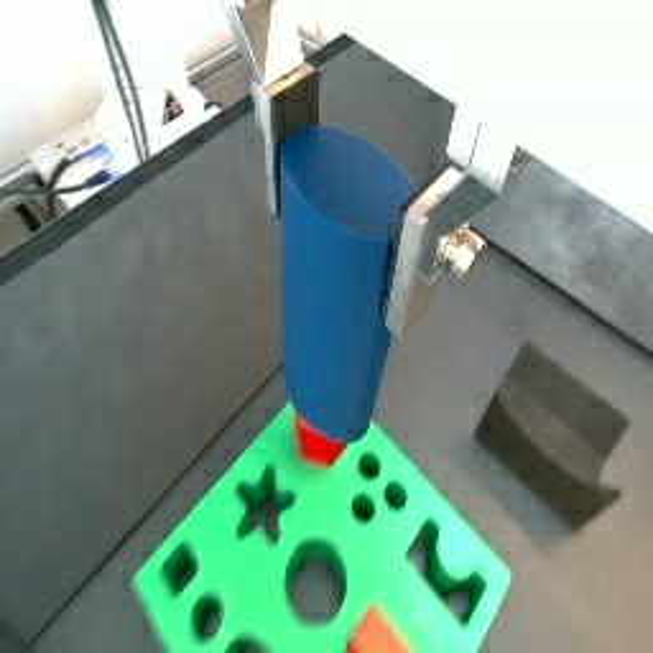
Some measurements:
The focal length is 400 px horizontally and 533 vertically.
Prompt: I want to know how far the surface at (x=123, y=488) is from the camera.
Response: 39.5 cm

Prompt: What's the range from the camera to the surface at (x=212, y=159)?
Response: 44.0 cm

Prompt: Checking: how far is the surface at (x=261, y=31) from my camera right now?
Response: 12.9 cm

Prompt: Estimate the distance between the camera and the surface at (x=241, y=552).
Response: 34.7 cm

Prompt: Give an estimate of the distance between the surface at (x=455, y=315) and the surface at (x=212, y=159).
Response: 33.9 cm

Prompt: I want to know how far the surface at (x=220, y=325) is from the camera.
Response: 44.7 cm

